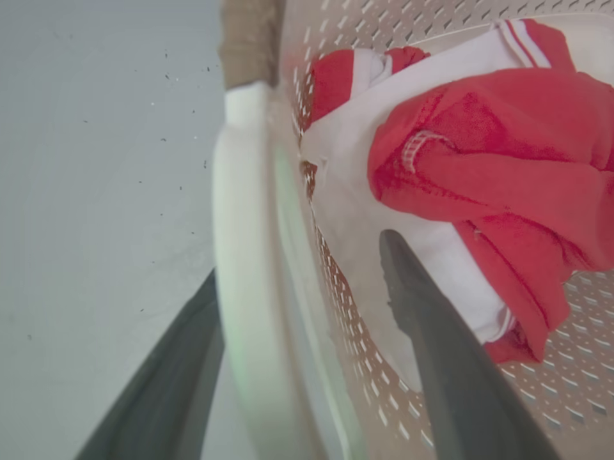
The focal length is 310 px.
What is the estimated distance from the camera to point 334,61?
0.153 meters

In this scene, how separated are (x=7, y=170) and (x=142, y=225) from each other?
0.356 feet

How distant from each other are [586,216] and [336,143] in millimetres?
114

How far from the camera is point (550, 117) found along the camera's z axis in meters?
0.122

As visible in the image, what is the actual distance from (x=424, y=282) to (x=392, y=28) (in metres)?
0.148

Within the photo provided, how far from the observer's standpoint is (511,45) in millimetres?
149

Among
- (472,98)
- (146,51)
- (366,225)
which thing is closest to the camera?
(472,98)

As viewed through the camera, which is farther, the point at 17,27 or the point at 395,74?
the point at 17,27

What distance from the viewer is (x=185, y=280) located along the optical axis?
24.7 centimetres

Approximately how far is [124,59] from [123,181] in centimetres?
8.4

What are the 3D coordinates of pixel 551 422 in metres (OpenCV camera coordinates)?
(0.127, 0.101, 0.153)

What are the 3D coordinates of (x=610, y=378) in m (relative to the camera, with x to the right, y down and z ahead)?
(0.174, 0.086, 0.163)

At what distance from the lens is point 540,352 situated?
0.169 m

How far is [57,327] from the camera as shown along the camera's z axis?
259mm

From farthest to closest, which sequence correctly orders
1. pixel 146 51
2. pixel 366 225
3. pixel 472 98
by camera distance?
pixel 146 51
pixel 366 225
pixel 472 98

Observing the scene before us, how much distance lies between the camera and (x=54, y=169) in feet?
0.770

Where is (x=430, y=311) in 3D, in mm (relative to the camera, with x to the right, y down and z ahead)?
(28, 19, 71)

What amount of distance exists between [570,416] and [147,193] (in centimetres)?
29.6

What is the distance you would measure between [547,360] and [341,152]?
182 millimetres

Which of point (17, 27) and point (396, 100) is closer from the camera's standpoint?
point (396, 100)

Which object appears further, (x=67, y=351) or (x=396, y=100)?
(x=67, y=351)

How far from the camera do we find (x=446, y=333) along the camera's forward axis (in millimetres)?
66

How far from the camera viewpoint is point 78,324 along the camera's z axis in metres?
0.257
